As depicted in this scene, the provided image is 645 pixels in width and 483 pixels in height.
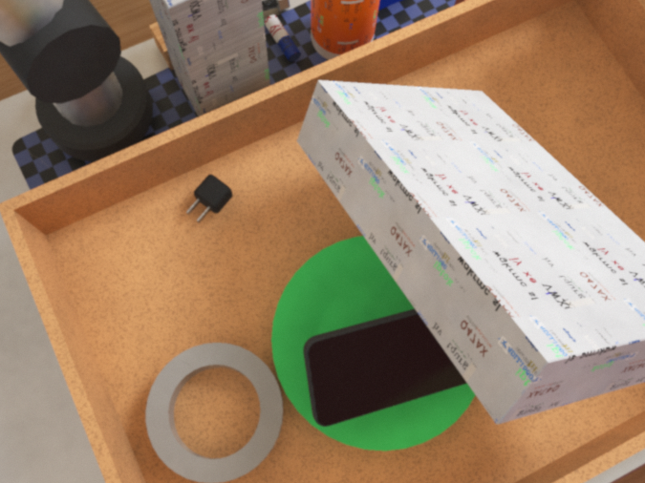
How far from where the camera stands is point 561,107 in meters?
0.674

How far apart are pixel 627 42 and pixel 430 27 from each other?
0.674ft

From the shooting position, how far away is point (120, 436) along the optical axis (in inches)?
21.92

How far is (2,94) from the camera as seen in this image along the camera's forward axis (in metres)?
1.207

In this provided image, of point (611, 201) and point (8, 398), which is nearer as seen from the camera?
point (8, 398)

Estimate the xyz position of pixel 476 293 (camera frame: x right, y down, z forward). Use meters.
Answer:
(0.091, 0.031, 0.402)

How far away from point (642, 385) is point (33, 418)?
53.0 cm

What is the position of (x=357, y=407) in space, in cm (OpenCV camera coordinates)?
(2.8, 13.1, 53.8)

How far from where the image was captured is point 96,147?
0.618 metres

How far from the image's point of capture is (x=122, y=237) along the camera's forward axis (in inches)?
24.67

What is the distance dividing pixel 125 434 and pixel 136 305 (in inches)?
4.39

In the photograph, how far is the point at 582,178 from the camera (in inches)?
25.71

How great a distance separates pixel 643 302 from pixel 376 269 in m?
0.237

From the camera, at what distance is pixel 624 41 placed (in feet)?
2.190

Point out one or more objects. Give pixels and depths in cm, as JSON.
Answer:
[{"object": "battery", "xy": [282, 38], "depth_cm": 67.5}, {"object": "phone", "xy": [375, 367], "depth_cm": 53.3}, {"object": "plug", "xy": [211, 196], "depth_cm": 61.7}]

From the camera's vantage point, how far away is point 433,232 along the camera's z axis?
43.0 cm
